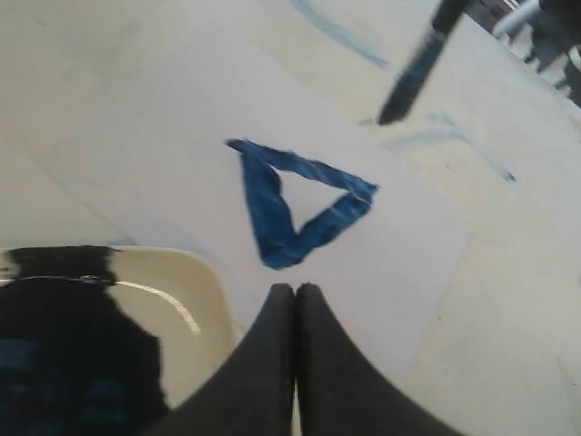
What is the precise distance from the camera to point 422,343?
0.361m

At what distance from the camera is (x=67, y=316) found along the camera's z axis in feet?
0.904

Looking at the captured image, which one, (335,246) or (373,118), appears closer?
(335,246)

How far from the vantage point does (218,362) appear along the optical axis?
0.297 m

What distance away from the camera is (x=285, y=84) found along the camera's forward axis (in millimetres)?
436

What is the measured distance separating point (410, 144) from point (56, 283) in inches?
13.22

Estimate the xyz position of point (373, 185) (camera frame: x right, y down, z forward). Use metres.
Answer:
(0.078, -0.011, 0.413)

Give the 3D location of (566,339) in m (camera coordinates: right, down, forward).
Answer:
(0.245, 0.125, 0.399)

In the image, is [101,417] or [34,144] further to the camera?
[34,144]

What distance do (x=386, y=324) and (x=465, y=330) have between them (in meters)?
0.072

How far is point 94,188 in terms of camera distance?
0.323 metres

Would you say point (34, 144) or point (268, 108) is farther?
point (268, 108)

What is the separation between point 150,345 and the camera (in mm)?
287

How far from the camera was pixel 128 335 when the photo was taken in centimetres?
28.4

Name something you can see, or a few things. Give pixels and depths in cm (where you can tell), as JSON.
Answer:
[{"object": "white paper", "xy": [164, 119], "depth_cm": 36.7}, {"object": "white square plate", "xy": [201, 291], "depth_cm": 30.6}, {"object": "rough dark-blue triangle", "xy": [295, 201], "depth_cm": 37.9}, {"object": "thin black brush", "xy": [413, 68]}]

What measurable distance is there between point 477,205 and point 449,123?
9.9 centimetres

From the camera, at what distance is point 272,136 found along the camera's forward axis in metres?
0.401

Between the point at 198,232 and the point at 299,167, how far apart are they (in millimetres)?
112
